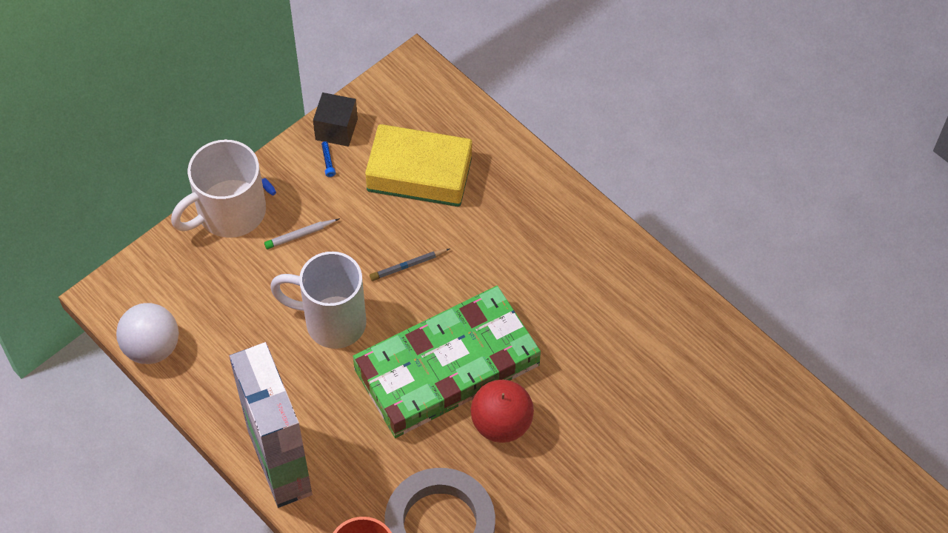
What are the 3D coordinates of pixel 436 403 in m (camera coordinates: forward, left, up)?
(1.825, 0.040, -0.146)

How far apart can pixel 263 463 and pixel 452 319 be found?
266 mm

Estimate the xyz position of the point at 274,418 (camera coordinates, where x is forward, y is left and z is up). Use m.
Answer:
(1.655, 0.193, -0.147)

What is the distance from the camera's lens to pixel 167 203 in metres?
2.519

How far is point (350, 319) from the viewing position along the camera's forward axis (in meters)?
1.852

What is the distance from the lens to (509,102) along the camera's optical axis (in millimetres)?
2809

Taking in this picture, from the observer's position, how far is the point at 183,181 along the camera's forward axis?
8.233ft

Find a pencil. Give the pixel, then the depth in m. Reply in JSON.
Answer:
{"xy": [406, 264], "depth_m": 1.942}

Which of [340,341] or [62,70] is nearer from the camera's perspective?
[340,341]

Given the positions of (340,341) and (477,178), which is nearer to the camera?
(340,341)

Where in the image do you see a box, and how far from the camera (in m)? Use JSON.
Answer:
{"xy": [272, 424], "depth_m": 1.652}

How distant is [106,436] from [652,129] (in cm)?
99.3

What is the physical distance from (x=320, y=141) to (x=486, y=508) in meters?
0.515

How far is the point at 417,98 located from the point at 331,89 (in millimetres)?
774

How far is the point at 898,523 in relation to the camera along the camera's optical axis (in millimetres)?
1798

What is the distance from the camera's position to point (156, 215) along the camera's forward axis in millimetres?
2517

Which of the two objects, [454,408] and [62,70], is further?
[62,70]

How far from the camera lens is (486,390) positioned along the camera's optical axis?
5.937 feet

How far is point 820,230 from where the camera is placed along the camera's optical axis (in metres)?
2.690
